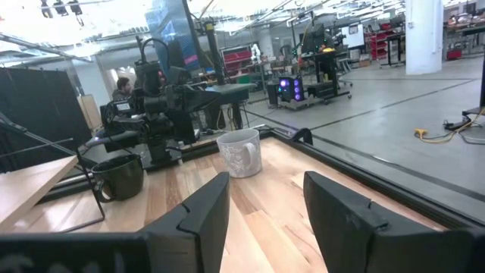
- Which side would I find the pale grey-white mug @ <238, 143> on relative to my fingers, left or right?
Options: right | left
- left
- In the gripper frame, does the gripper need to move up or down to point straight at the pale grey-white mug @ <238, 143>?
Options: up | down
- down
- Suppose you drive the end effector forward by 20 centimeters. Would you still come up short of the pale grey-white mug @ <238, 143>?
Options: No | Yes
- Yes
